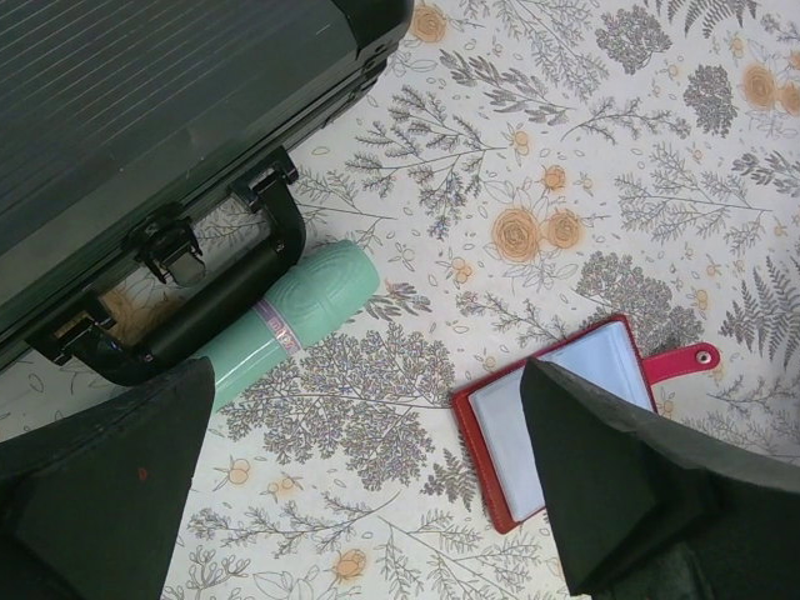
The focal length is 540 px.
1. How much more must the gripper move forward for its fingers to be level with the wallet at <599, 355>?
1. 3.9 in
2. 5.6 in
2.
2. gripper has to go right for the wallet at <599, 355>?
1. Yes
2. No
1.
